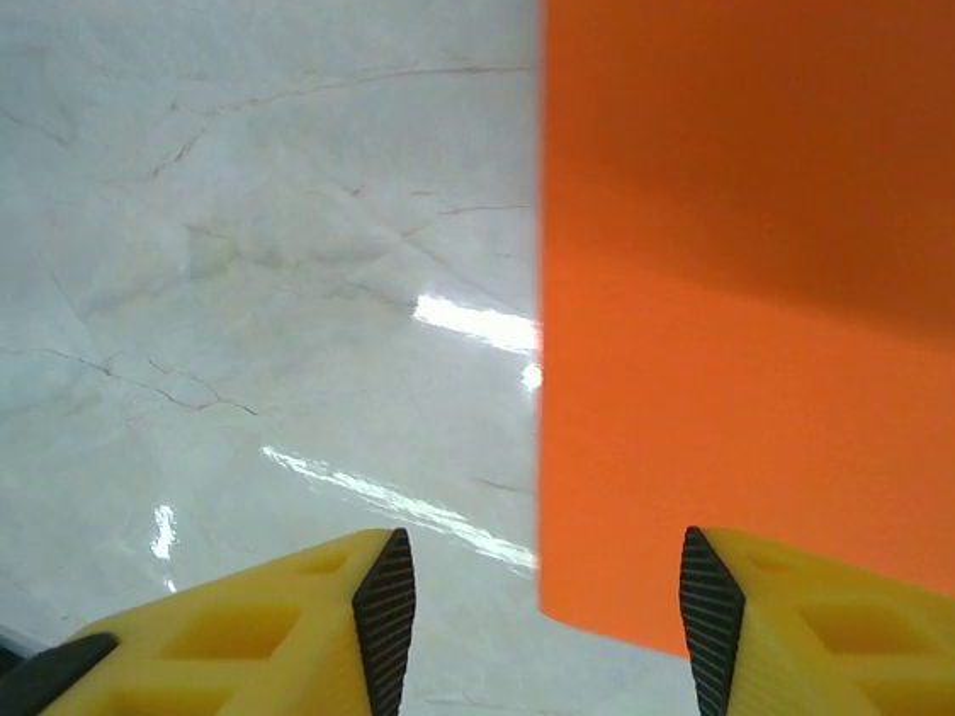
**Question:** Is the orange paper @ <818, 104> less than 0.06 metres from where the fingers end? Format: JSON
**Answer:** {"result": false}

